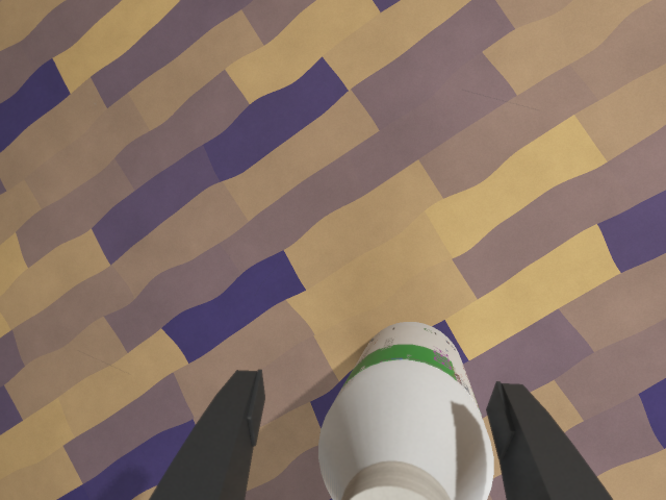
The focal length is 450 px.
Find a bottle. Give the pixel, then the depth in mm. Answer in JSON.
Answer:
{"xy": [406, 424], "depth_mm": 131}

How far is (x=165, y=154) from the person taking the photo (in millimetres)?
290

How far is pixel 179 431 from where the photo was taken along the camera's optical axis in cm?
28.7

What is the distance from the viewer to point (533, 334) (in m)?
0.246

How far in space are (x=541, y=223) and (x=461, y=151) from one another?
0.059m

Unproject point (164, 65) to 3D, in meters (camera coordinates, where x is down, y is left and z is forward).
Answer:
(-0.120, 0.109, 0.291)

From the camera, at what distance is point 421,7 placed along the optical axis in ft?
0.850

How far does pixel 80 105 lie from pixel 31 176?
0.198ft

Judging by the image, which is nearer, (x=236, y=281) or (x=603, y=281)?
(x=603, y=281)

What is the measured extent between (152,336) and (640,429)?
11.28 inches

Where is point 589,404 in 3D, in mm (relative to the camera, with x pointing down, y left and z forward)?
(83, -137, 240)

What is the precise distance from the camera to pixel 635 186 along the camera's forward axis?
237mm

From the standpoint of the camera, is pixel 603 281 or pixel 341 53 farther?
pixel 341 53

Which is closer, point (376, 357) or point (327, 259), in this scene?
point (376, 357)

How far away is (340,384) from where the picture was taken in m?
0.267

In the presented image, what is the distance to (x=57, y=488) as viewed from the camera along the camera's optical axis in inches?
12.00

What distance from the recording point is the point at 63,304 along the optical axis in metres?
0.305

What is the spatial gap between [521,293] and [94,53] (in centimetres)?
31.1
